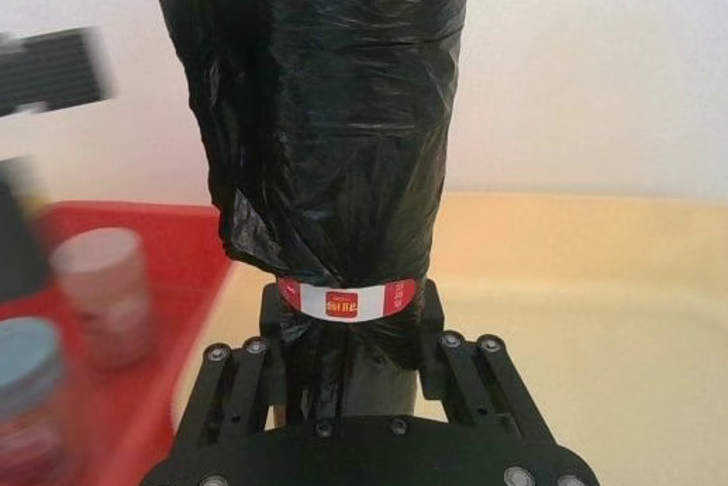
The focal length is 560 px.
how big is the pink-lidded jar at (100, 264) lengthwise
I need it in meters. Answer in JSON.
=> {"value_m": 0.090}
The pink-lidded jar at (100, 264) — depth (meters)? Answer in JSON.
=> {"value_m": 0.332}
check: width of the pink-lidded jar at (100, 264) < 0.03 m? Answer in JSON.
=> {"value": false}
